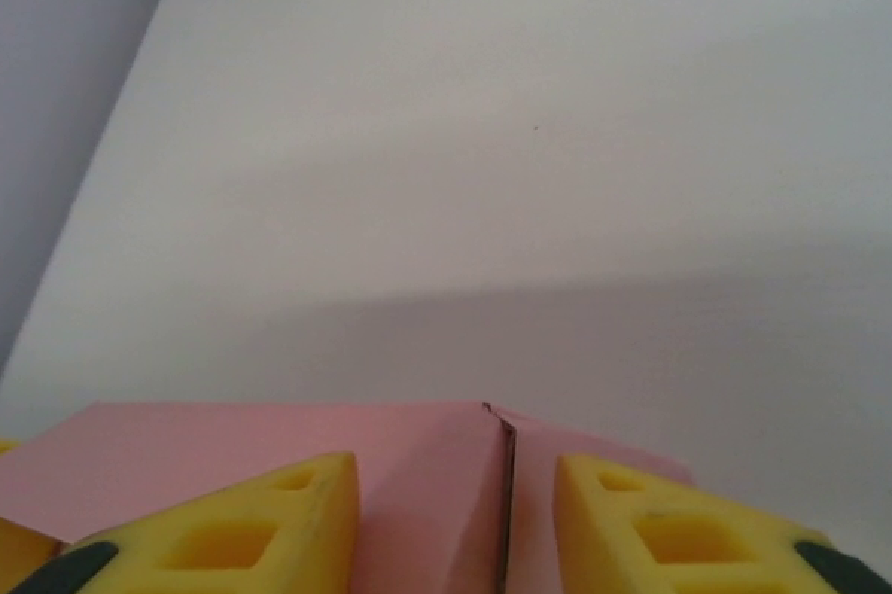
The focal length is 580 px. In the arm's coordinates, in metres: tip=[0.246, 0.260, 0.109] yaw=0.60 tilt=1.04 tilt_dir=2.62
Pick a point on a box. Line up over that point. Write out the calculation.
Box: pixel (426, 480)
Spot straight below the gripper: (464, 476)
Gap right in the image ≈ -0.006 m
Gap up in the image ≈ 0.000 m
Image right, in the arm's axes = (cos(yaw), sin(yaw)) = (cos(0.60), sin(0.60)) = (0.825, 0.565)
Image up, in the arm's axes = (-sin(yaw), cos(yaw)) = (-0.565, 0.825)
Move = gap right · image right + gap up · image up = -0.006 · (0.825, 0.565) + 0.000 · (-0.565, 0.825) = (-0.005, -0.003) m
Target = tip + move = (0.246, 0.260) + (-0.005, -0.003) = (0.241, 0.257) m
Length of the move = √((-0.005)² + (-0.003)²) = 0.006 m
Lined up before moving (within 0.02 m)? 0.006 < 0.02, so yes
